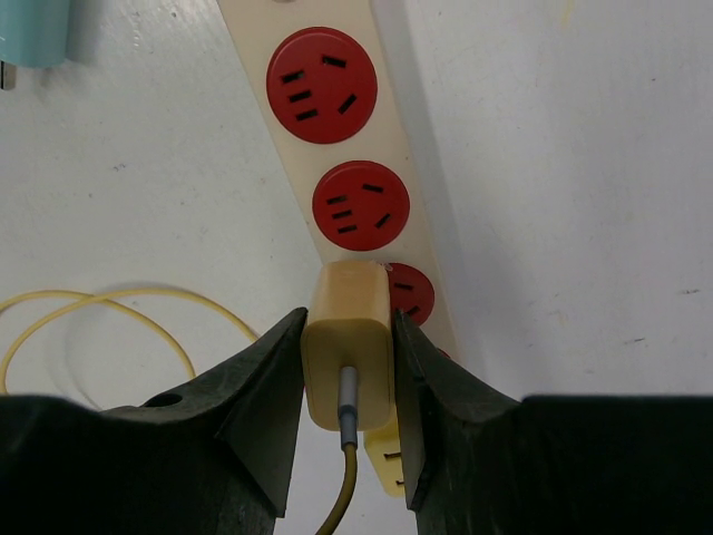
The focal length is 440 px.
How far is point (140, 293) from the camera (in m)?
0.23
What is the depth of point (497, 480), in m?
0.04
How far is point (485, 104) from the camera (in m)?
0.17
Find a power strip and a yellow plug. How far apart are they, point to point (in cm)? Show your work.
Power strip: pixel (313, 58), depth ≈ 13.8 cm
Yellow plug: pixel (382, 445), depth ≈ 16.4 cm
Gap across the image ≈ 13.5 cm
Depth gap = 16.4 - 13.8 = 2.6 cm
Straight-line distance = √(gap across the image² + depth gap²) = √(13.5² + 2.6²) = 13.7 cm
